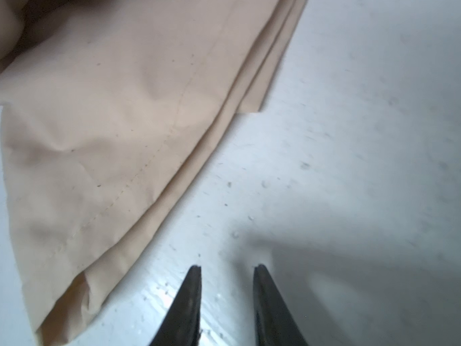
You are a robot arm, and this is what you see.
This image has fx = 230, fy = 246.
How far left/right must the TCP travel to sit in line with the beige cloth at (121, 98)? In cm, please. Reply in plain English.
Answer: With respect to the gripper tips, the lateral displacement of the beige cloth at (121, 98) is 6.6 centimetres to the left.
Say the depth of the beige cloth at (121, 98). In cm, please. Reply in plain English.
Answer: In this image, the depth of the beige cloth at (121, 98) is roughly 14.6 centimetres.
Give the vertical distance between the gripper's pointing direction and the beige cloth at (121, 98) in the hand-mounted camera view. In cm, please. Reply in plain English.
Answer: From the hand camera's perspective, the beige cloth at (121, 98) is offset from the gripper centerline by 4.8 centimetres up.
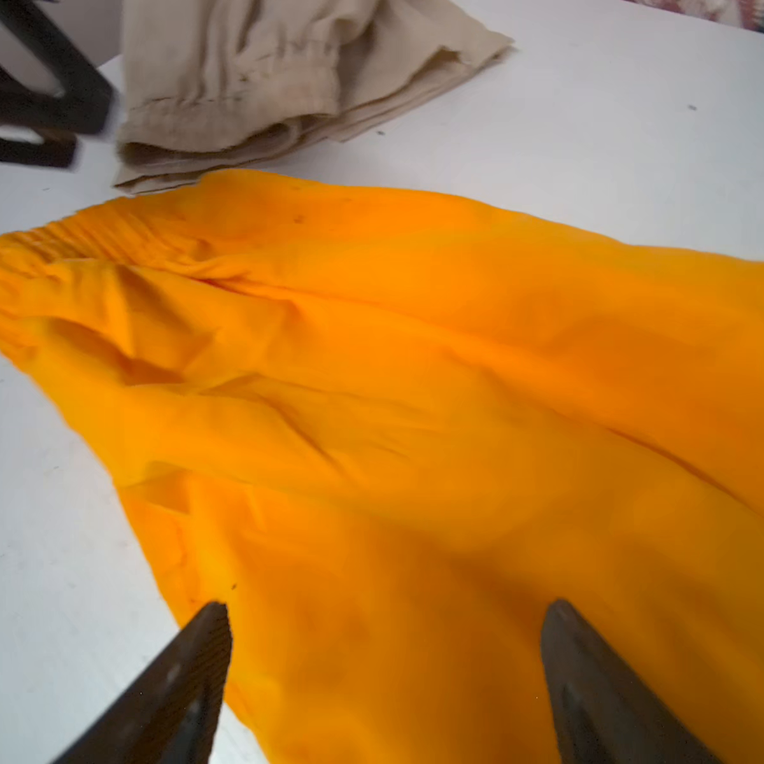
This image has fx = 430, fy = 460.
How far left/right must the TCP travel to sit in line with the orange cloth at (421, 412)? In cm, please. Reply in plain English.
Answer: With respect to the gripper tips, the lateral displacement of the orange cloth at (421, 412) is 1.5 centimetres to the right.
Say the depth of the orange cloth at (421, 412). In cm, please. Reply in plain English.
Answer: In this image, the depth of the orange cloth at (421, 412) is roughly 16.6 centimetres.
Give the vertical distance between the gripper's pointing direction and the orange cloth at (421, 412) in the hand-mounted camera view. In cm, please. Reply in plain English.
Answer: From the hand camera's perspective, the orange cloth at (421, 412) is offset from the gripper centerline by 0.1 centimetres up.
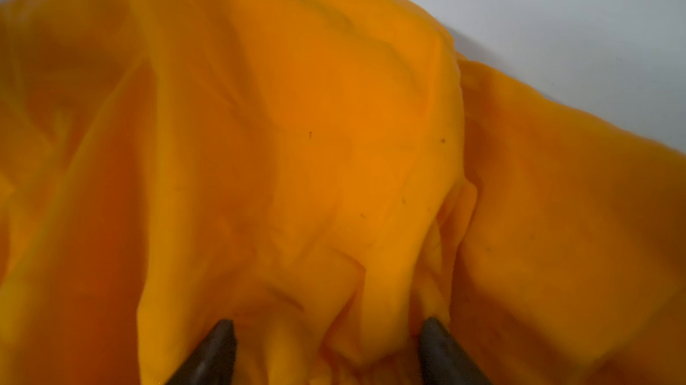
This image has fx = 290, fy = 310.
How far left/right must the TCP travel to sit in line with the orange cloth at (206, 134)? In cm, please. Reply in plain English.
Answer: With respect to the gripper tips, the lateral displacement of the orange cloth at (206, 134) is 4.3 centimetres to the left.
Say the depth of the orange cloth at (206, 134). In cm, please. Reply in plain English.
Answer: In this image, the depth of the orange cloth at (206, 134) is roughly 10.6 centimetres.
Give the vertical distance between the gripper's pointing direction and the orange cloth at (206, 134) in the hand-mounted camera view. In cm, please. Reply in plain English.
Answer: From the hand camera's perspective, the orange cloth at (206, 134) is offset from the gripper centerline by 4.9 centimetres up.
